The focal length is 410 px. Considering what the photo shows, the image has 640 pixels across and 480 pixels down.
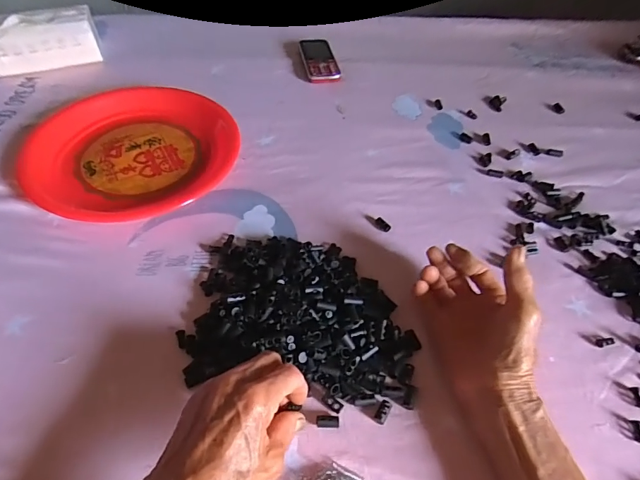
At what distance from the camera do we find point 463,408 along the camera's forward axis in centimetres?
33.6

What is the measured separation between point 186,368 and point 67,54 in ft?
1.920

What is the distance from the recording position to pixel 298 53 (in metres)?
0.707

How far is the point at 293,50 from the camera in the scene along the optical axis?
0.717 m

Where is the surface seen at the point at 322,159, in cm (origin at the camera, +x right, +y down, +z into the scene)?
(0.3, -10.6, 54.6)

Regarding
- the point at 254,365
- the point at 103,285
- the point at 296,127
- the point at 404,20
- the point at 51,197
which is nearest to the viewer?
the point at 254,365

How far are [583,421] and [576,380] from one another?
0.114 feet

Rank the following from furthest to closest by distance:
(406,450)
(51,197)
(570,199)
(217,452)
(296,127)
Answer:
(296,127) → (570,199) → (51,197) → (406,450) → (217,452)

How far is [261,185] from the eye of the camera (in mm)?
506

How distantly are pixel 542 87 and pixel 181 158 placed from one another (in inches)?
22.39

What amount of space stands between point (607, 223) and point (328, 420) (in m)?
0.392

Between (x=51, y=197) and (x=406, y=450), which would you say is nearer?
(x=406, y=450)

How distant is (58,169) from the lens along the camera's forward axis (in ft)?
1.592

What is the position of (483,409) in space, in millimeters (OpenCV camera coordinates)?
(123, 128, 322)

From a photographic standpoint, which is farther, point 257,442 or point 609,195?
point 609,195

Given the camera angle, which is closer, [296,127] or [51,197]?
[51,197]

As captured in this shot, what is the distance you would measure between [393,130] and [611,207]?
0.918 feet

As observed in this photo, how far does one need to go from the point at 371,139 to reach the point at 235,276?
28.9cm

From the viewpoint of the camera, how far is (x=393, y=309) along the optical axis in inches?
15.80

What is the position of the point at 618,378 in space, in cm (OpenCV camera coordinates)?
(26.2, 12.2, 38.2)

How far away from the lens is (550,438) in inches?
11.85

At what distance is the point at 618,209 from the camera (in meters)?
0.514

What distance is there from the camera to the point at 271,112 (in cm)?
60.3
